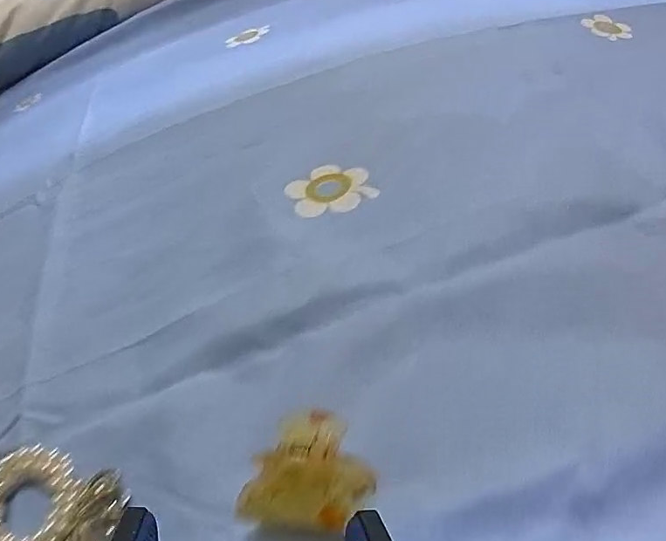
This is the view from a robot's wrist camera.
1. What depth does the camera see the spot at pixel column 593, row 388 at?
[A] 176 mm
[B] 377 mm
A
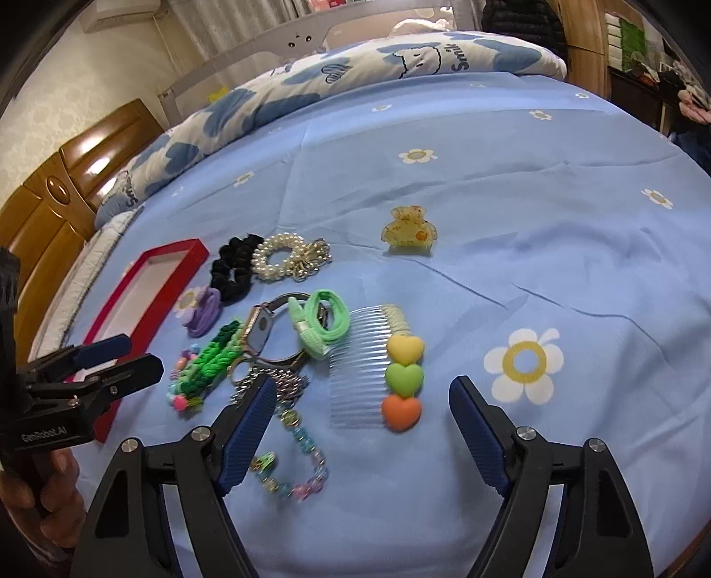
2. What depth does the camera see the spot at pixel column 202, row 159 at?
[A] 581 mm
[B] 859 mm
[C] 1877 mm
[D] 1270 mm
A
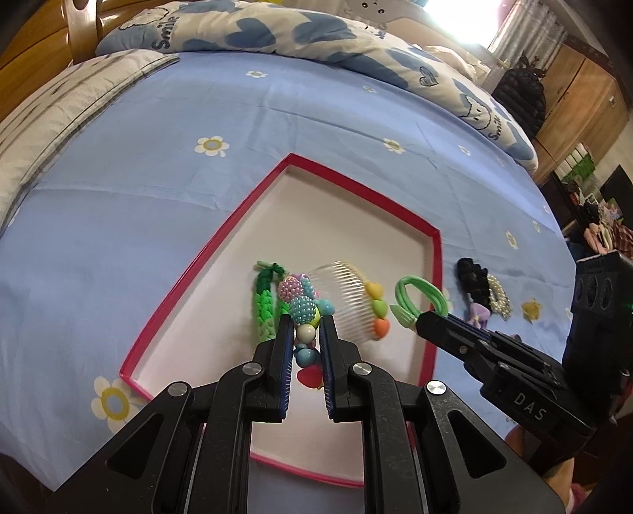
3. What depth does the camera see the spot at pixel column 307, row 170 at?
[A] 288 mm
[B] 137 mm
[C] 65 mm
A
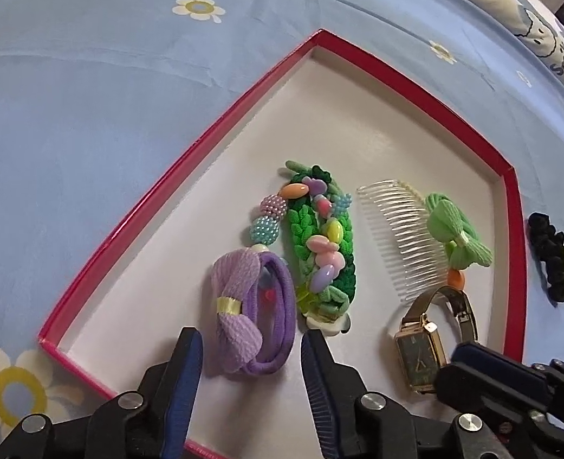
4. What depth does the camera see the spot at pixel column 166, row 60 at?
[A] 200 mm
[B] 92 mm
A
